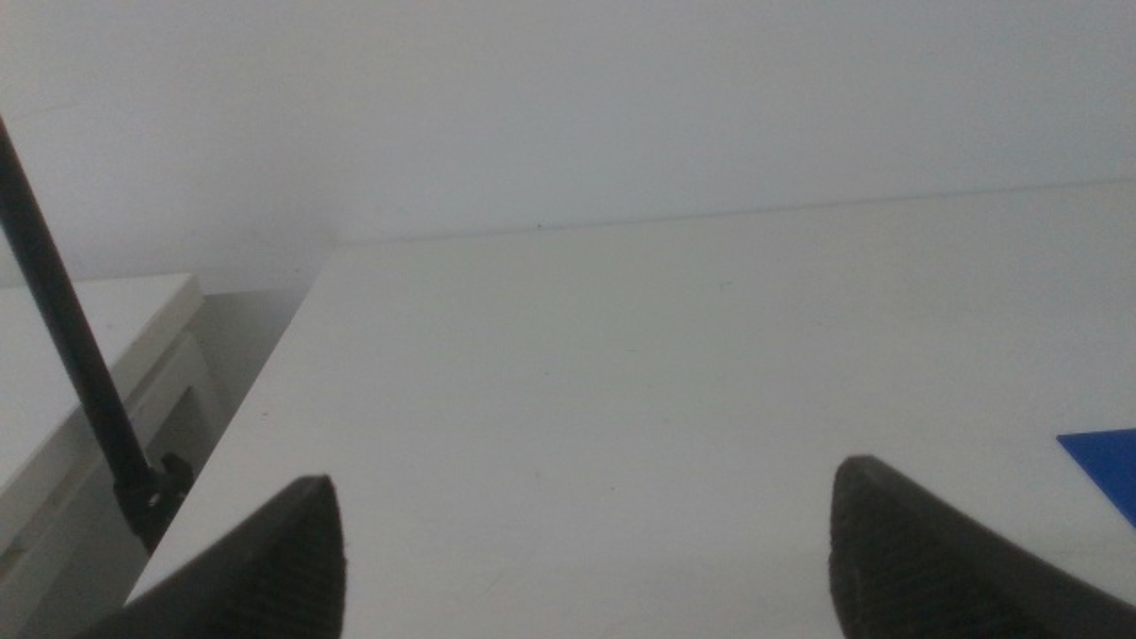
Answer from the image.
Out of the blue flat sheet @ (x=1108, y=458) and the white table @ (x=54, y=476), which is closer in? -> The blue flat sheet
